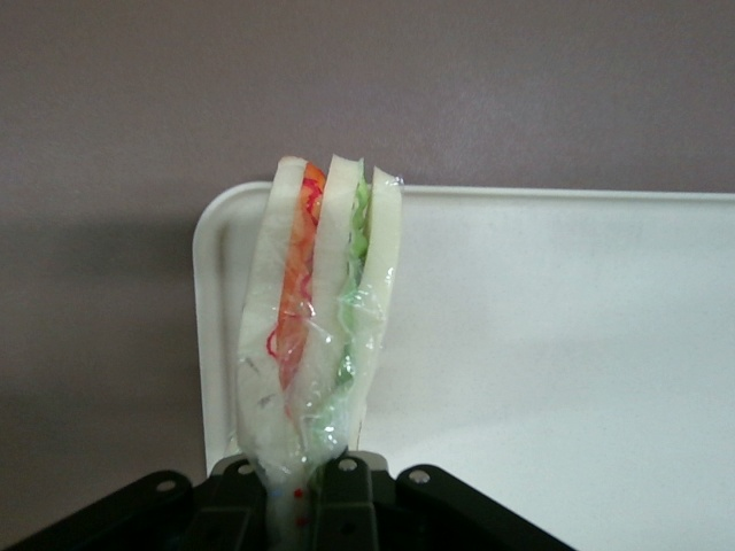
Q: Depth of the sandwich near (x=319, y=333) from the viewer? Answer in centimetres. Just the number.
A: 13.0
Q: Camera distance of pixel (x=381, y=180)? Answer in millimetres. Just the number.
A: 163
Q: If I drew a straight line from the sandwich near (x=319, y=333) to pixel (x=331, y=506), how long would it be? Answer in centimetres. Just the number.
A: 4.9
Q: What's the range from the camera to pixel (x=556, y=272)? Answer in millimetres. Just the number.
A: 245
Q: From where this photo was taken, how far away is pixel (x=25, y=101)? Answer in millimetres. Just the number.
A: 211
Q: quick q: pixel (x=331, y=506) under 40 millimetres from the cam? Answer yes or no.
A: no
